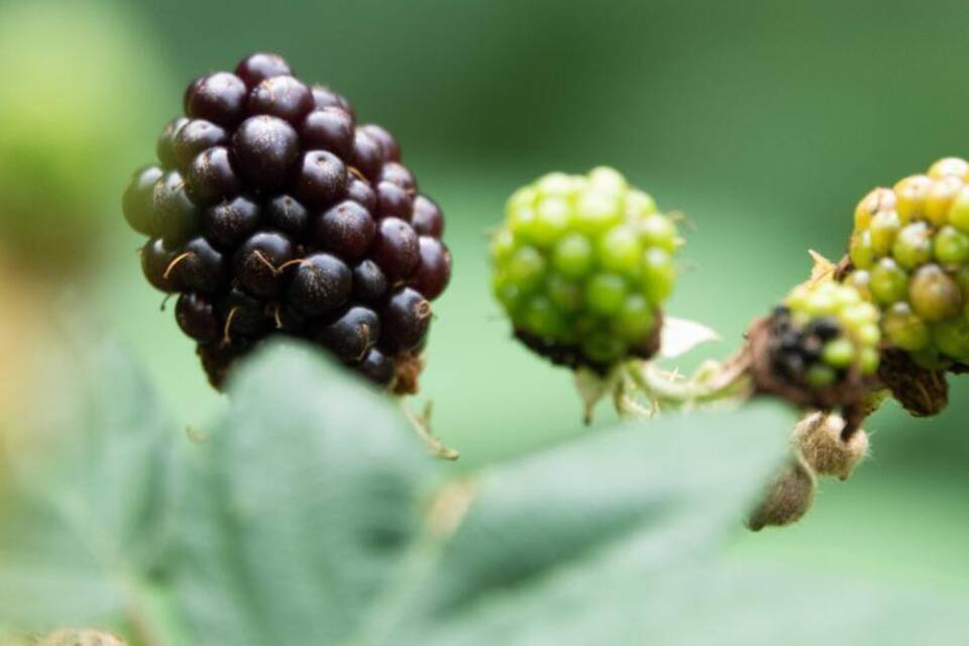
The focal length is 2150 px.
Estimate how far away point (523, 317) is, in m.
0.124
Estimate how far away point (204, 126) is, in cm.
14.6
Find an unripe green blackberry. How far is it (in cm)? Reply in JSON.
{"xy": [584, 268], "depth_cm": 12.2}
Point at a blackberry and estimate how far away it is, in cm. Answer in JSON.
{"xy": [290, 226], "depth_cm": 14.6}
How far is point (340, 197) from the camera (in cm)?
14.7
